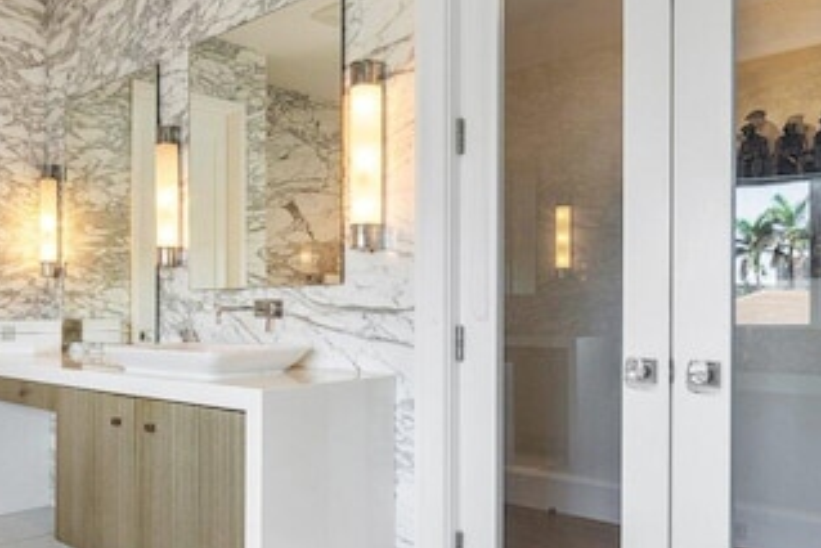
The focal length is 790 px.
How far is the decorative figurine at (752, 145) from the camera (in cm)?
190.7
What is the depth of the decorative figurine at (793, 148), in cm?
185.6
